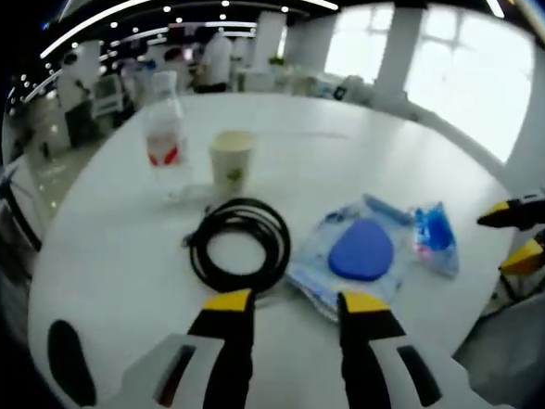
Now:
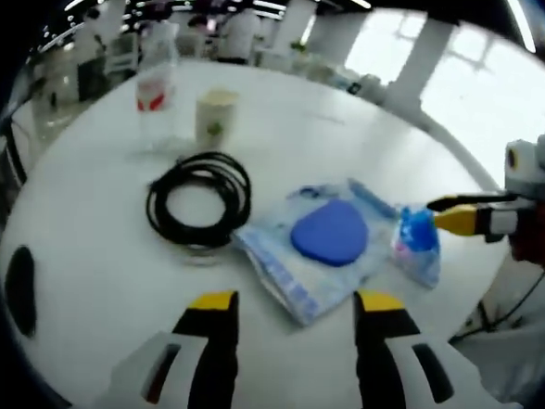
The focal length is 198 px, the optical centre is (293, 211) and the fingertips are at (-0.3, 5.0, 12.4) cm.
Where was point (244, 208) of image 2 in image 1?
[284, 248]
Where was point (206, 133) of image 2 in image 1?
[226, 178]
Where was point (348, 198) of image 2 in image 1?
[368, 214]
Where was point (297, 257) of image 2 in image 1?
[339, 281]
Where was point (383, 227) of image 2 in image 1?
[403, 235]
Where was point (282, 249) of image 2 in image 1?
[325, 276]
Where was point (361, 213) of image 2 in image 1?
[382, 226]
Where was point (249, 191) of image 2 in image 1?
[287, 233]
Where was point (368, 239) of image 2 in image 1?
[393, 249]
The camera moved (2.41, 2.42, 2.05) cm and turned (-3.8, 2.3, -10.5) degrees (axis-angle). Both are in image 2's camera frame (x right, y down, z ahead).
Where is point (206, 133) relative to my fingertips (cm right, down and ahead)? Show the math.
In image 1: (226, 178)
Lens distortion: too large to triangulate
Estimated depth ≈ 21.5 cm
Right of the camera ≈ -10.9 cm
Down from the camera ≈ -9.7 cm
Offset = (right, down, depth) − fingertips = (-10.9, -9.7, 21.5) − (-0.3, 5.0, 12.4) = (-10.6, -14.7, 9.1) cm
Between the fingers? no
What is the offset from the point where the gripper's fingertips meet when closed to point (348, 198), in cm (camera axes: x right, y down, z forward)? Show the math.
In image 1: (368, 214)
Lens distortion: too large to triangulate
Estimated depth ≈ 26.4 cm
Right of the camera ≈ 7.6 cm
Down from the camera ≈ -1.8 cm
Offset = (right, down, depth) − fingertips = (7.6, -1.8, 26.4) − (-0.3, 5.0, 12.4) = (7.9, -6.8, 14.0) cm
Between the fingers? no
